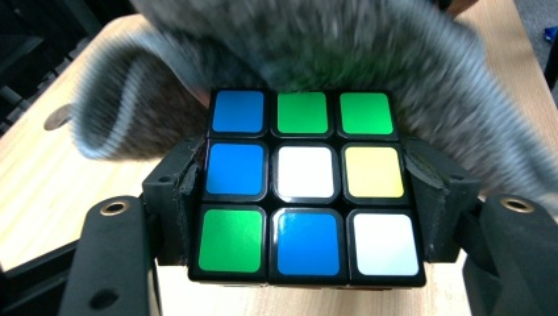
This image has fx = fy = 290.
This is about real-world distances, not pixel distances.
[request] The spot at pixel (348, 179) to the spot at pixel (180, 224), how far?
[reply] 4.8 centimeters
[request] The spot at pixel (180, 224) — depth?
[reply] 7.4 centimeters
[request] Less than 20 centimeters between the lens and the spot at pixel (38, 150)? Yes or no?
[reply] no
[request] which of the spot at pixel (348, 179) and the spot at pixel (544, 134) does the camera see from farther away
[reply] the spot at pixel (544, 134)
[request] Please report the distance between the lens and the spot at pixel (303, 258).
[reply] 7.5 centimeters
